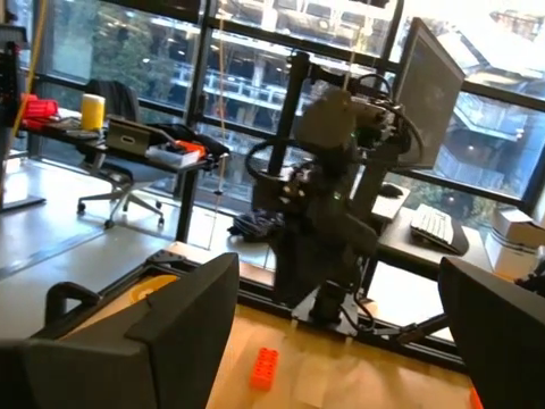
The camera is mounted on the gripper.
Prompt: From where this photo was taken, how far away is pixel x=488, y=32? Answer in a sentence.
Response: The z-distance from the camera to pixel x=488, y=32 is 2.90 meters.

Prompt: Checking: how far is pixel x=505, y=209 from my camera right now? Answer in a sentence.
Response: Relative to the camera, pixel x=505, y=209 sits at a depth of 3.07 meters.

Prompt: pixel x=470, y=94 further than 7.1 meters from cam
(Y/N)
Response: N

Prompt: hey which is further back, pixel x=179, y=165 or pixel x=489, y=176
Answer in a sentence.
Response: Of the pair pixel x=179, y=165 and pixel x=489, y=176, the one farther out is pixel x=489, y=176.

